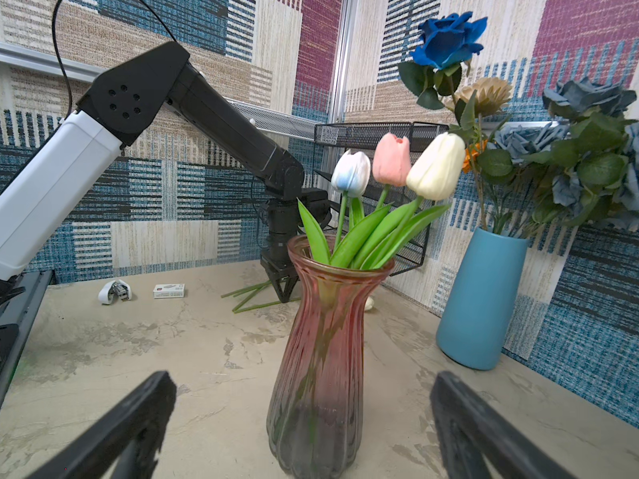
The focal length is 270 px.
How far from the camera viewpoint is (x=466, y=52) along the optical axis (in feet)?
1.006

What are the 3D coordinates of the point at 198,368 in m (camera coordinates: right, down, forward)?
(-0.177, 0.175, 0.382)

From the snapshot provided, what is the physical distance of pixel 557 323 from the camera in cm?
51.3

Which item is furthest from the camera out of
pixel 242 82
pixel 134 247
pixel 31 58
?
pixel 242 82

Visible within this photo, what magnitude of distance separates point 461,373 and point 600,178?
316mm

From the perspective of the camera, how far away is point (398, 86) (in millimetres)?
719

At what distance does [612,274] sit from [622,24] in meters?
0.350

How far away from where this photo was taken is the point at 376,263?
0.225m

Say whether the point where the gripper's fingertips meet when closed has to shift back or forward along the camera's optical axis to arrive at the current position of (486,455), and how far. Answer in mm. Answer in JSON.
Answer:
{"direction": "back", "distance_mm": 23}

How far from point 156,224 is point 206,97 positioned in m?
0.446

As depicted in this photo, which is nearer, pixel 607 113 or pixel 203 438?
pixel 203 438

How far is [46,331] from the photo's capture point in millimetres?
399

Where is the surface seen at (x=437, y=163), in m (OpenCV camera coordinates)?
(0.085, -0.052, 0.201)

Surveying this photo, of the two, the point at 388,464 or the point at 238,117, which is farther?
the point at 238,117

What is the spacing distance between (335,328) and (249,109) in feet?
2.160

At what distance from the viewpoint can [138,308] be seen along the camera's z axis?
1.608ft

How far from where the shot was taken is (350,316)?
0.241m

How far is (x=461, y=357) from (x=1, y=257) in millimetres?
640

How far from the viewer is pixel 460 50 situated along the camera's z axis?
0.304 metres

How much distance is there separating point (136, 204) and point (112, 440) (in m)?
0.710

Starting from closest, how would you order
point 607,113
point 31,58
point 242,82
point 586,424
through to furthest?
point 607,113, point 586,424, point 31,58, point 242,82

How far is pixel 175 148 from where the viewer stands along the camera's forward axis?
2.146 ft

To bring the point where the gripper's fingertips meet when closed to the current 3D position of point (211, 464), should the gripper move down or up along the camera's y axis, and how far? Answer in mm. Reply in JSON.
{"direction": "down", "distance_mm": 166}

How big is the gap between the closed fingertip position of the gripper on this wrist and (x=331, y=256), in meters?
0.151

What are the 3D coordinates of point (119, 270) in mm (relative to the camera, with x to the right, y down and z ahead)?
(-506, 72, 648)

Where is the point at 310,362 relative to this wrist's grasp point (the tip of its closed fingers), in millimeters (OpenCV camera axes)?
(-2, 57, 156)

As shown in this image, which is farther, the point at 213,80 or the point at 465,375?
the point at 213,80
